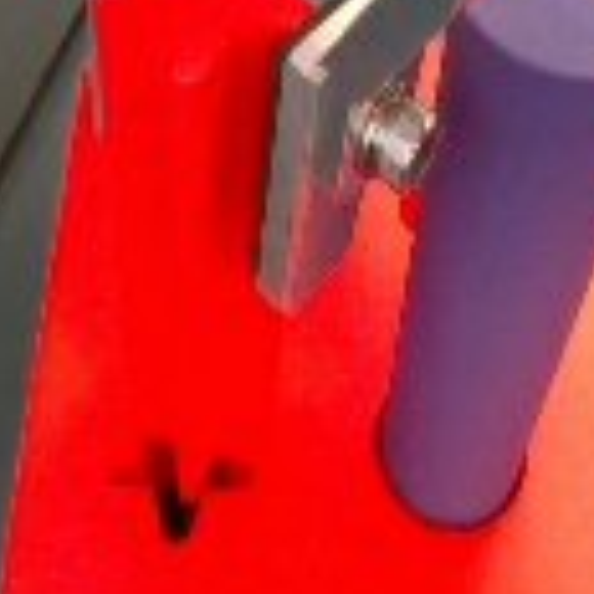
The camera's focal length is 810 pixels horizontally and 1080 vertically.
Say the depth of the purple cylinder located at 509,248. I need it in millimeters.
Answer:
136 millimeters.
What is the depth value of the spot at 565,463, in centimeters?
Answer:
20.2 centimeters.
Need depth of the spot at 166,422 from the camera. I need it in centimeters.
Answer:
17.9 centimeters.
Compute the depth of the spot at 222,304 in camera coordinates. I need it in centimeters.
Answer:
15.4 centimeters.
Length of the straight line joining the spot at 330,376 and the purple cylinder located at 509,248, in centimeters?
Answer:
8.2 centimeters.
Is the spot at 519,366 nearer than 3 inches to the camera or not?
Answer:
No.
